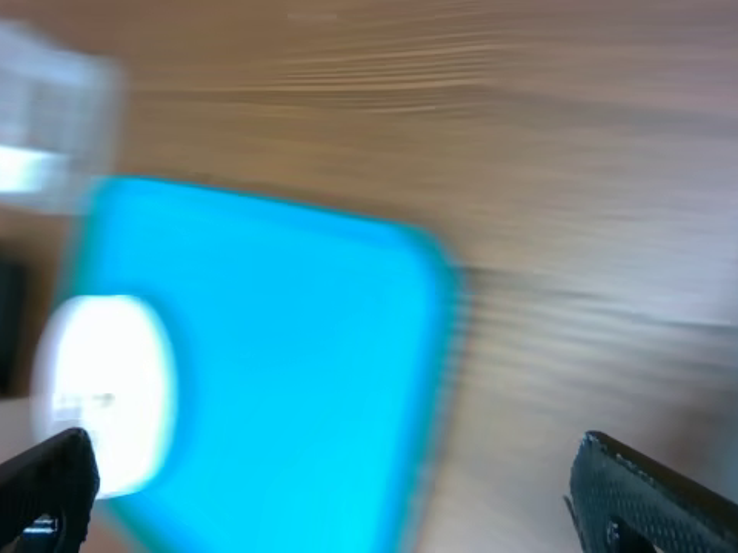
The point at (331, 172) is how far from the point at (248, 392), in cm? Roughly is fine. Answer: 18cm
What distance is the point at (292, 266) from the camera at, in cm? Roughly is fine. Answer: 37cm
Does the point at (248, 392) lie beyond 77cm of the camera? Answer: nope
